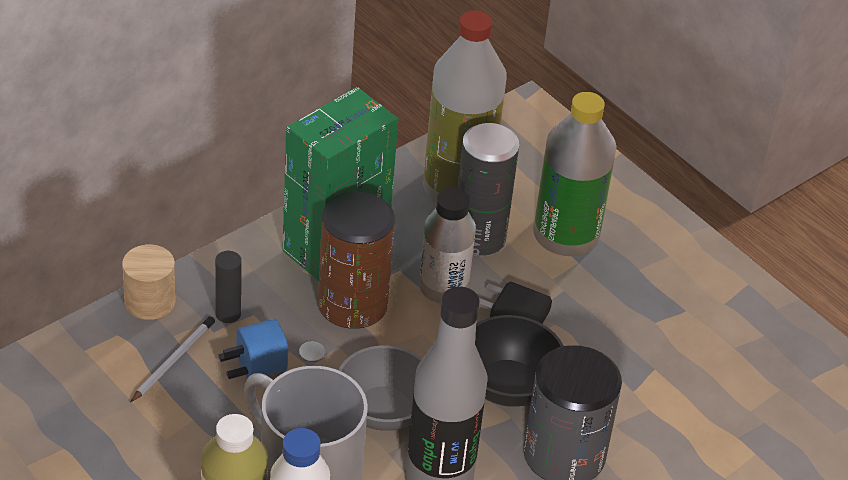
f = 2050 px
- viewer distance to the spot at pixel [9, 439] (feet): 5.9
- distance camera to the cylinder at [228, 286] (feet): 6.2
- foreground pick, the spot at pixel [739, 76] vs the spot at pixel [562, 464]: spot at pixel [562, 464]
